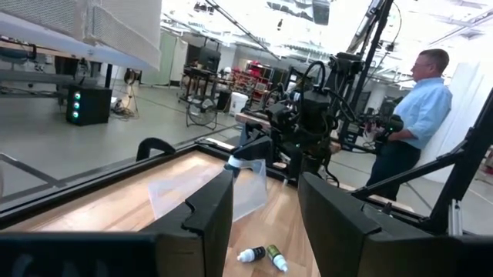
[INFO] the bottle seen at (254, 254) depth along approach from the gripper tips: 22.4 centimeters
[INFO] horizontal and vertical fingertip correction for the bottle seen at (254, 254): left: 0.1 centimeters, down: 25.9 centimeters
